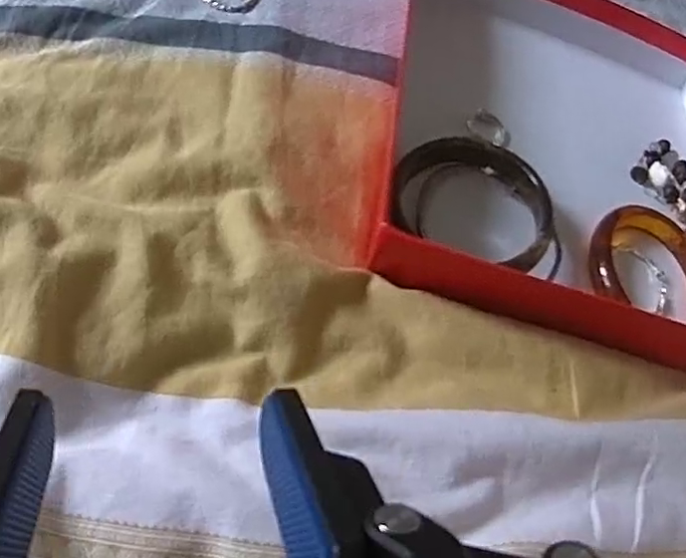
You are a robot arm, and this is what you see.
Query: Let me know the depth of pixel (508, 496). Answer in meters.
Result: Approximately 0.20 m.
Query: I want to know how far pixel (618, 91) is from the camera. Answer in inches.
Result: Approximately 13 in.
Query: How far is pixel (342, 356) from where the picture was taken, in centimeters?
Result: Approximately 22 cm.
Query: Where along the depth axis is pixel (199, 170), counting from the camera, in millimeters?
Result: Approximately 239 mm.
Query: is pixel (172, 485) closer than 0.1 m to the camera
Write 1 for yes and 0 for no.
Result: 0
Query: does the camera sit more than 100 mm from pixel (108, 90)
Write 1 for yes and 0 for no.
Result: 1
